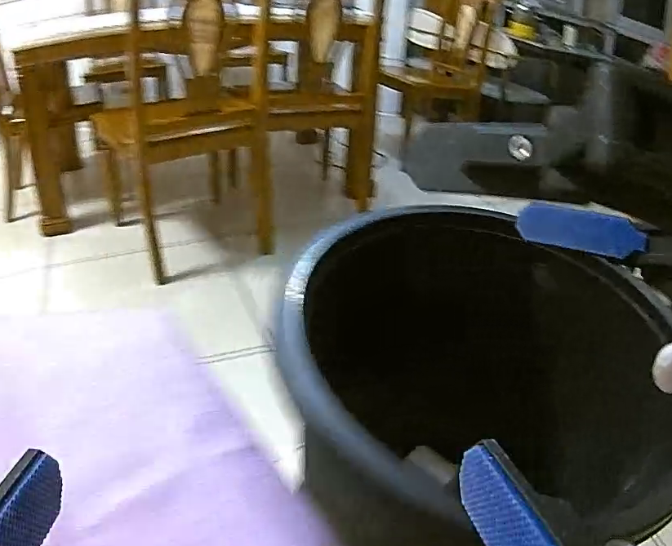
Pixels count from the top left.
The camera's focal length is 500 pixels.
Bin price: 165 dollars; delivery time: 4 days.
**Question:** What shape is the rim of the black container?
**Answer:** The rim of the black container is round.

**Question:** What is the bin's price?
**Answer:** The bin's price is 165 dollars.

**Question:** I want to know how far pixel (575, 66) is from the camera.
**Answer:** approximately 2.753 m

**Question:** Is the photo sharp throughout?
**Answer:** No, parts of the photo are blurry.

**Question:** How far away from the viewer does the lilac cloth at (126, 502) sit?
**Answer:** approximately 0.163 m

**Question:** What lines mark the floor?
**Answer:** Straight tile joints

